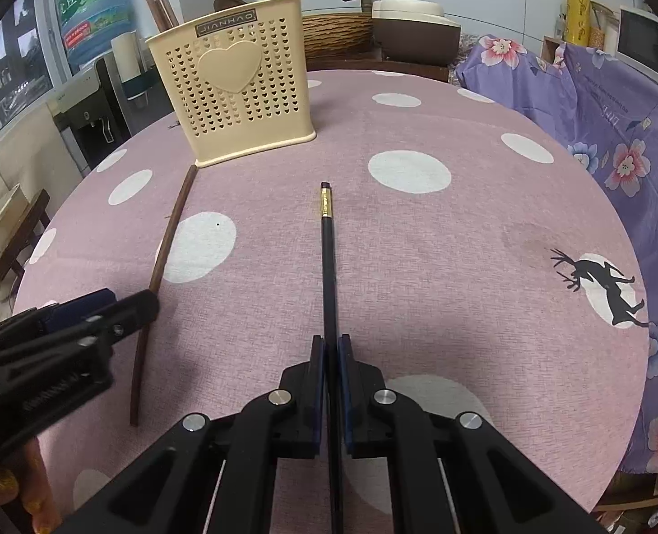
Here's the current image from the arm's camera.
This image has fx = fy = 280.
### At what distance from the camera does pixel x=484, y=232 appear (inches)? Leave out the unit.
6.6

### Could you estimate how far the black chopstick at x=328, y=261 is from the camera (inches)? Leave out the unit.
6.4

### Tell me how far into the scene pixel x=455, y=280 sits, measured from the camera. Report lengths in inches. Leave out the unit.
5.8

